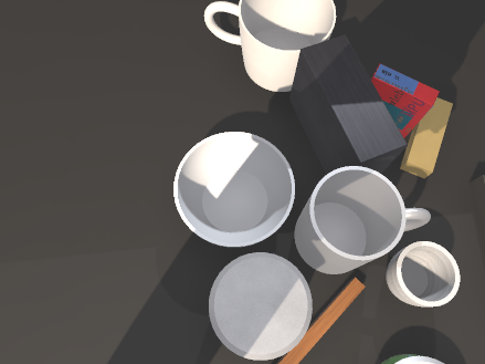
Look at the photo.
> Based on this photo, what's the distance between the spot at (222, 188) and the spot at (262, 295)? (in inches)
6.2
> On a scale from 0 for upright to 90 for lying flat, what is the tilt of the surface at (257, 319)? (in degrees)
90
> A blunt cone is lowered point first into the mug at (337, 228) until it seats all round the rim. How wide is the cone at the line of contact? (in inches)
2.8
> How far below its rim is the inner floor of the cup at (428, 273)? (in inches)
1.7
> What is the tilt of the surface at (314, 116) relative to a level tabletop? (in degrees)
90
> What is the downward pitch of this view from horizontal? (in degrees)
71
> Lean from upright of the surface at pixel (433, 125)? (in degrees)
90
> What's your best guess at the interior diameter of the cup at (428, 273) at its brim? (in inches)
1.9
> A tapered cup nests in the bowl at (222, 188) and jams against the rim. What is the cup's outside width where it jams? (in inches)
4.1
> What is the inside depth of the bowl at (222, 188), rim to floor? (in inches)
1.8
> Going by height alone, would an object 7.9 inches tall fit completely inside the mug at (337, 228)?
No
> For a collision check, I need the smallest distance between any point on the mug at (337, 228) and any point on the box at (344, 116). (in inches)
0.2
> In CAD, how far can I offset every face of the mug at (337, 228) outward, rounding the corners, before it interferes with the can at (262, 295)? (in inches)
1.2
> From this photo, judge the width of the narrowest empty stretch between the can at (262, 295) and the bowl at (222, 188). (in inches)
0.6
